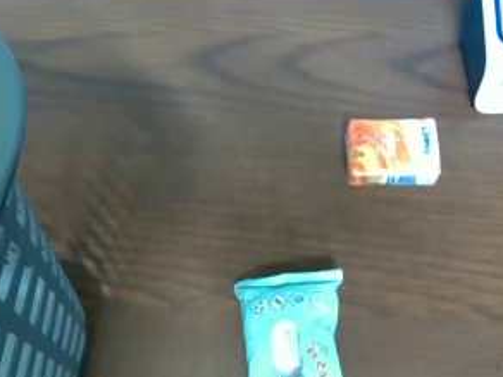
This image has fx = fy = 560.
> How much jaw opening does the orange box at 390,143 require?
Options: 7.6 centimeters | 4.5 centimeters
7.6 centimeters
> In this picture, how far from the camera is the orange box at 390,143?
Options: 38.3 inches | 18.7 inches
18.7 inches
